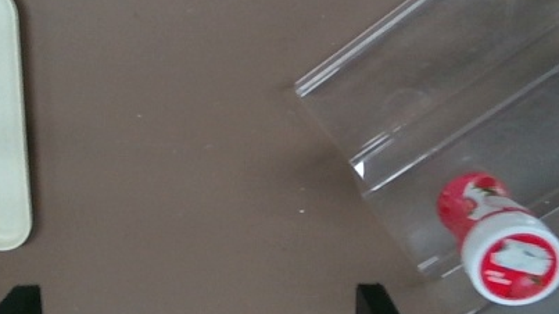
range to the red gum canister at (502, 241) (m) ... 0.31
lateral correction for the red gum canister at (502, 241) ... right
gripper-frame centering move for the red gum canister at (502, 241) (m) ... right: 0.16, then down: 0.05
